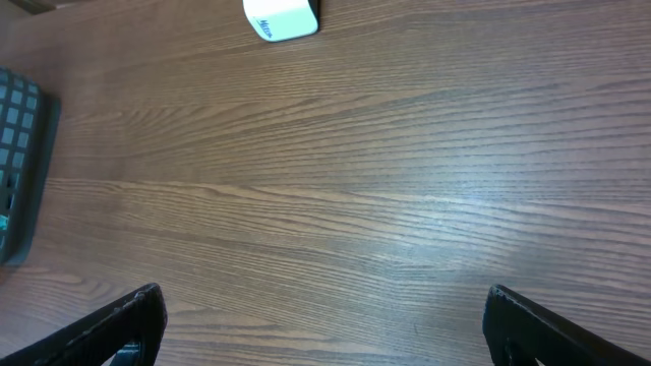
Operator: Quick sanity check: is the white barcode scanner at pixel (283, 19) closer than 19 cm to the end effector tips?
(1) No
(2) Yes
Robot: (1) No
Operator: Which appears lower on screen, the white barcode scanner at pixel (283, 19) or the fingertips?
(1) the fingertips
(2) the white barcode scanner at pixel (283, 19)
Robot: (1) the fingertips
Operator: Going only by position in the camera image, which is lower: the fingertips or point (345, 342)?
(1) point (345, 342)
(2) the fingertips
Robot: (1) point (345, 342)
